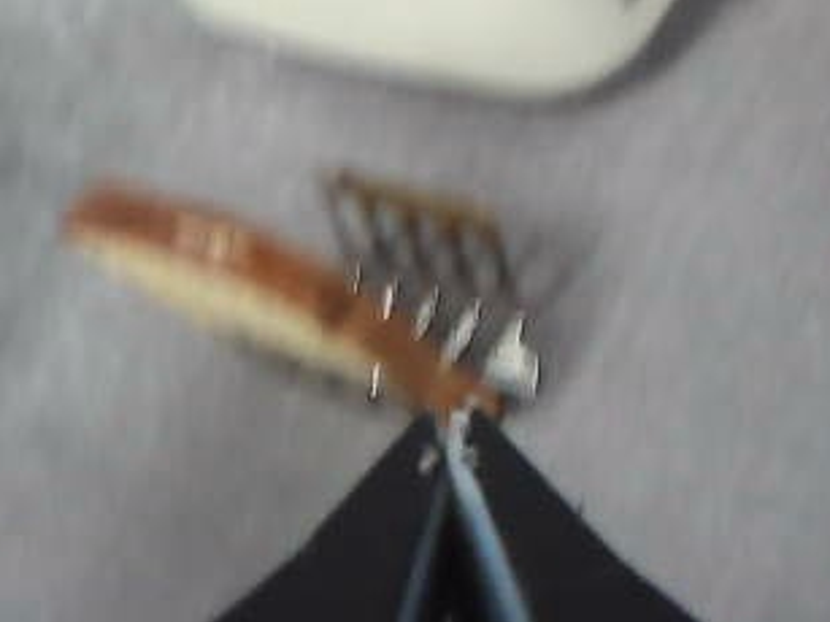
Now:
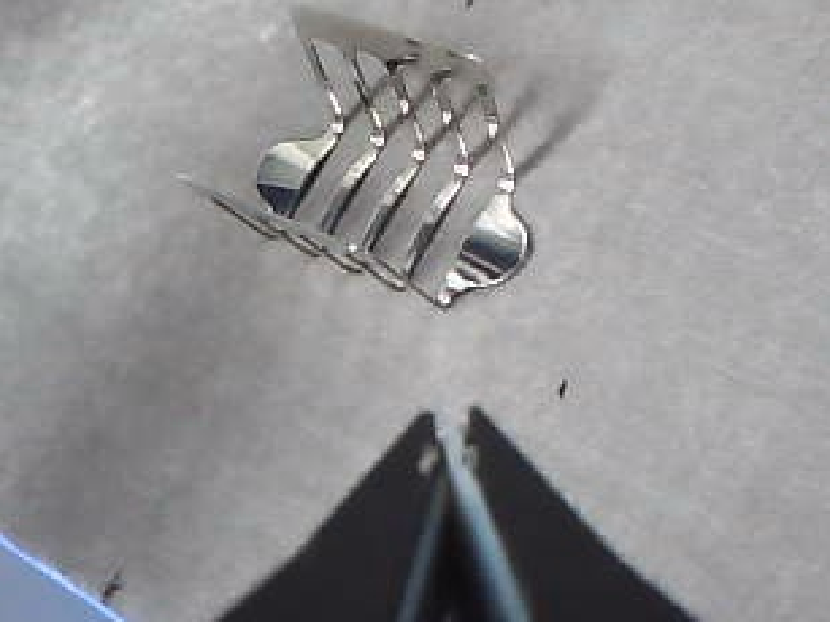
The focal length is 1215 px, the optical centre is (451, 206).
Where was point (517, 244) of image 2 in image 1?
[531, 376]
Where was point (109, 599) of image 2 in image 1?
out of view
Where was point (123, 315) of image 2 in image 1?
[150, 467]
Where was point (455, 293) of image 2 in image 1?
hidden
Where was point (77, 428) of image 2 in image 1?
[106, 580]
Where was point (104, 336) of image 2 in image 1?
[132, 489]
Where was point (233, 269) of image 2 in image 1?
[257, 418]
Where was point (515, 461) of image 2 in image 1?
on the gripper
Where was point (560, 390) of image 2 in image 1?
hidden
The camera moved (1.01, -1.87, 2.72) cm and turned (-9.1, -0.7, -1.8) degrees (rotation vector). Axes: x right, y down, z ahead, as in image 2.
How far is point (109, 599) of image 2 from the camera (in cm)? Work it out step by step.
Match in image 1: out of view, so can't triangulate
Estimated depth ≈ 40.1 cm
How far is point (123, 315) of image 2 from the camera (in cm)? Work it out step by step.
Match in image 1: (150, 467)
Lens distortion: small
Corrected for the turn = (150, 467) rotated by (9.1, 0.7, 1.8) degrees = (167, 261)
Disparity in y = 261 - 315 = -54 px
Pixels from centre = 261 - 206 = 55 px
Depth = (focal length × move down - pixels from centre × move ahead) / disparity = (1215 × (-1.87) - 55 × 2.72) / (-54) = (-2272.05 - 149.6) / (-54) = -2421.65 / (-54) = 44.8 cm
